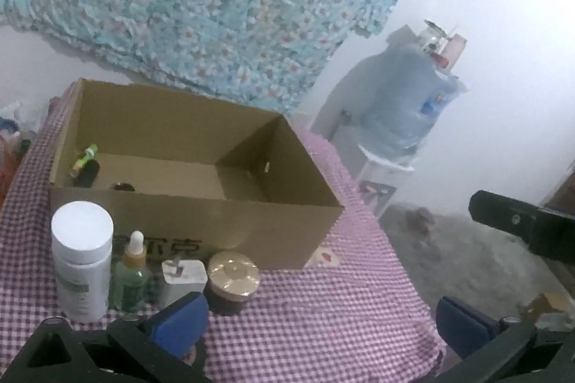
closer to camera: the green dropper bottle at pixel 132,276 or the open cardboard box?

the green dropper bottle

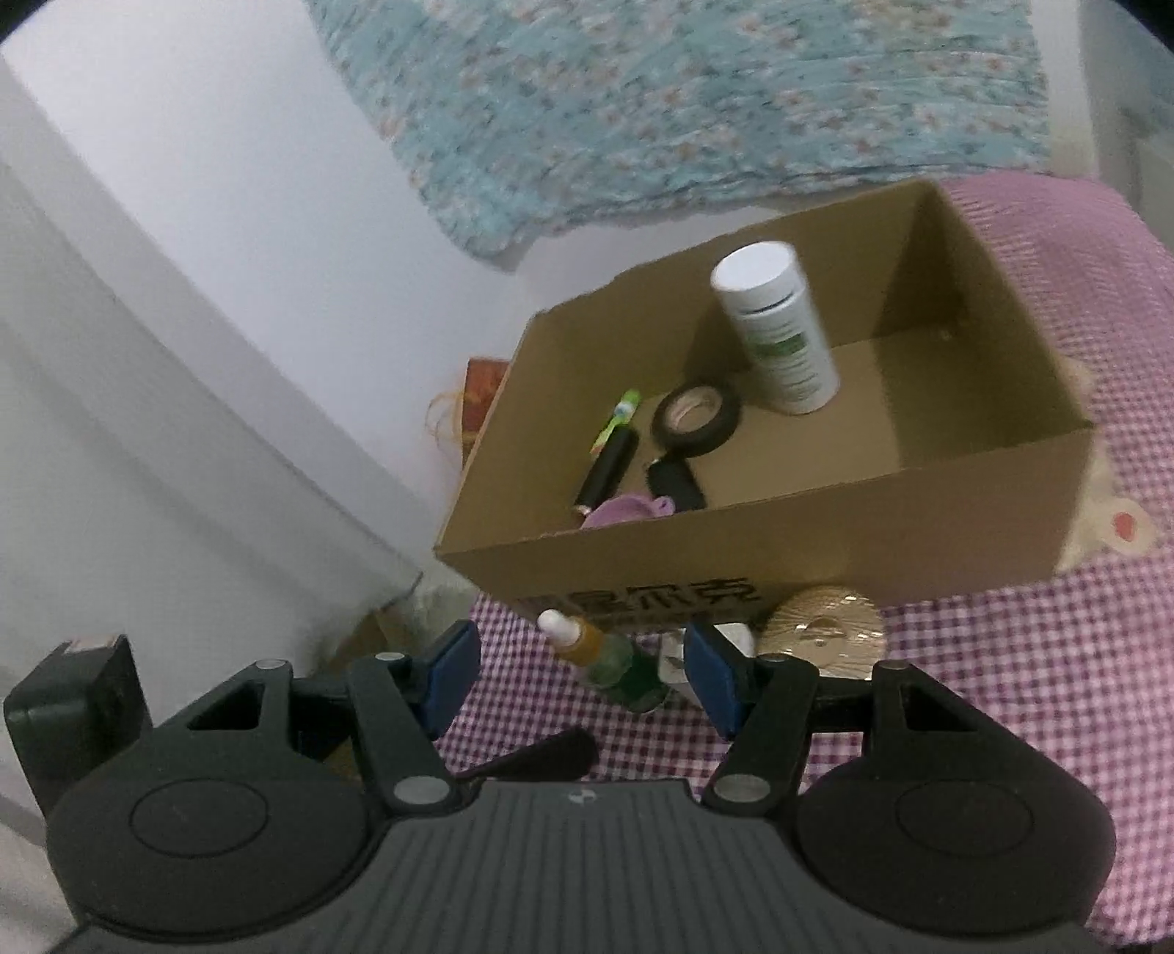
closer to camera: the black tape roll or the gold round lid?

the gold round lid

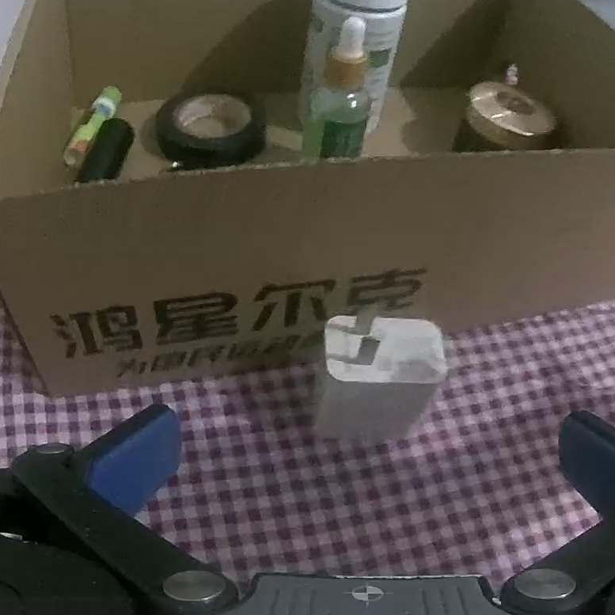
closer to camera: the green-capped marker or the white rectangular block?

the white rectangular block

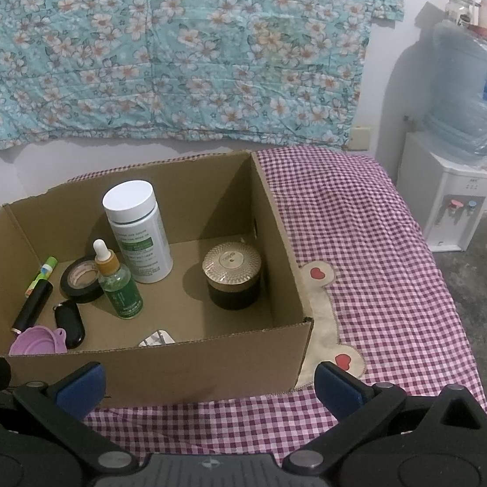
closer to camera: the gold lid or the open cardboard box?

the open cardboard box

